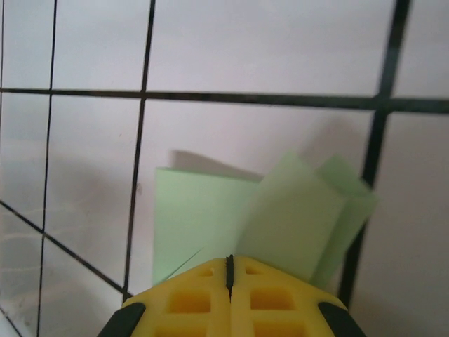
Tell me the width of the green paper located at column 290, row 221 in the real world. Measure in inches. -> In reality, the green paper located at column 290, row 221 is 1.0 inches wide.
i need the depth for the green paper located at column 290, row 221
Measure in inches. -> In this image, the depth of the green paper located at column 290, row 221 is roughly 3.2 inches.
